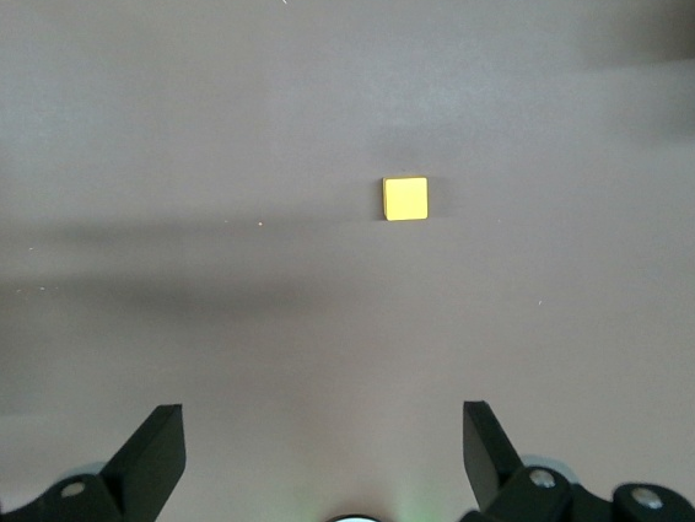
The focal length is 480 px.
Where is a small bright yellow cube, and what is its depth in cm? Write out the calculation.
Pixel: (405, 194)
Endpoints: (383, 198), (427, 198)
Span in pixels = 427 - 383 = 44 px
Real span: about 5.3 cm
Depth = focal length * real span / span in pixels = 480 * 5.3 / 44 = 57.8 cm
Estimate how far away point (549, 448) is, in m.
0.69
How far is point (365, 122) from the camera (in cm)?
60.1
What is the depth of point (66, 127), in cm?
60.1
